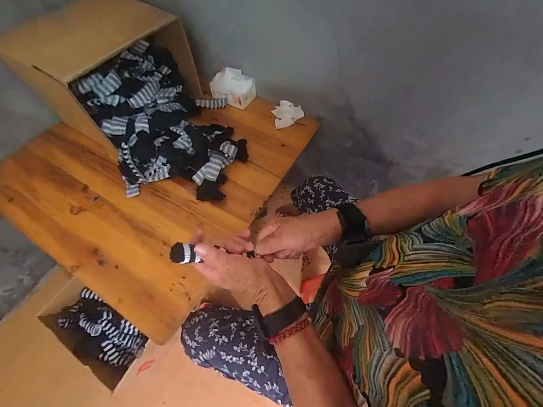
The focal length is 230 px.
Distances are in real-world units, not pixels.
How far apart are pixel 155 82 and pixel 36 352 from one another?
3.271 feet

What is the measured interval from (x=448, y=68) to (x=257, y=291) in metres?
0.571

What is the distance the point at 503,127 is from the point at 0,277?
5.010 ft

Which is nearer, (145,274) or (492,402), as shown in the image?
(492,402)

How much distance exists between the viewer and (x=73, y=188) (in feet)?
2.071

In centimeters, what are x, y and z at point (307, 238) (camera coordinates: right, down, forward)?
(5.4, 5.2, 34.5)

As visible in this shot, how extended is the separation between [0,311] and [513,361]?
1.346m

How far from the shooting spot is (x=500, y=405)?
0.127 m

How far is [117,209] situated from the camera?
609mm

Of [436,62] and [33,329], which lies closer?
[436,62]

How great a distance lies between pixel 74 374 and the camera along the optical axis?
775 millimetres

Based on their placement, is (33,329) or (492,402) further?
(33,329)

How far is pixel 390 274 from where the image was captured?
27.8 centimetres

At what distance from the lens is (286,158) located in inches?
26.94

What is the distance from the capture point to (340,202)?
1.929ft

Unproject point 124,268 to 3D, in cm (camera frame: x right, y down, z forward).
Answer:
(-34.2, 15.0, 53.6)

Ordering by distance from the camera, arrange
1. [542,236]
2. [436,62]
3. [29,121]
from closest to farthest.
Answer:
[542,236] → [436,62] → [29,121]

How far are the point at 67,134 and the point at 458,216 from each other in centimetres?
98.6

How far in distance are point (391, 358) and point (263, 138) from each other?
24.98 inches

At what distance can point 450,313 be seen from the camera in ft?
0.596

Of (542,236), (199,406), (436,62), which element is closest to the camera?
(542,236)

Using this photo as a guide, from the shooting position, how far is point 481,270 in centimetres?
19.7

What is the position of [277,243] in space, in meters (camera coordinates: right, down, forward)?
(0.009, 0.060, 0.344)
